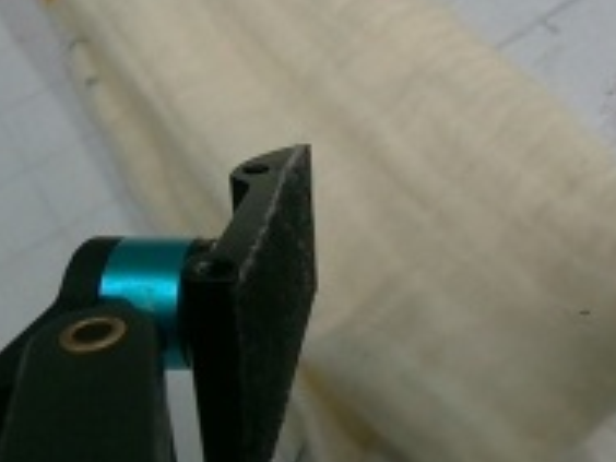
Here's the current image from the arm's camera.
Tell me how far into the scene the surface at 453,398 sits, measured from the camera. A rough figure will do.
Somewhere near 0.10 m.
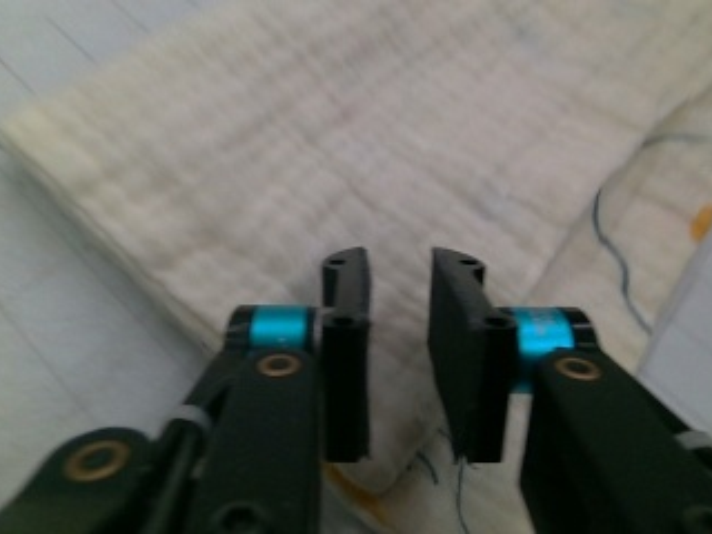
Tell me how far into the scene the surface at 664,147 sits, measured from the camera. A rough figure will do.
Somewhere near 0.16 m.
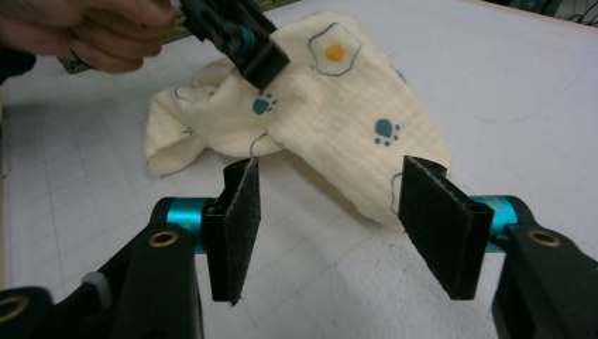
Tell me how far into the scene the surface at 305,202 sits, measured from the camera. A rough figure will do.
Somewhere near 0.18 m.
